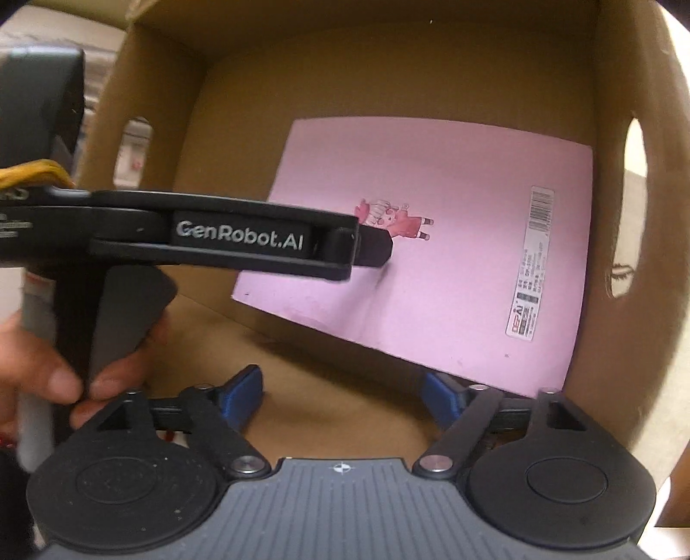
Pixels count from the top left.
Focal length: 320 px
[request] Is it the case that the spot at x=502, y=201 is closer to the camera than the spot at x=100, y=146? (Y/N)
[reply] Y
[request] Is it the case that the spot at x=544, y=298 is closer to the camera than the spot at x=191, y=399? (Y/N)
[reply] N
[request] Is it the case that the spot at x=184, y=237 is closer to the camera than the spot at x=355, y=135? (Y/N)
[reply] Y
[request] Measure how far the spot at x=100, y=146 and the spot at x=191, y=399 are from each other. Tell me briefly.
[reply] About 25.5cm, straight-line.
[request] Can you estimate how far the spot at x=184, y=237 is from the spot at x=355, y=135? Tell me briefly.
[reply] Best guess: 14.1cm.
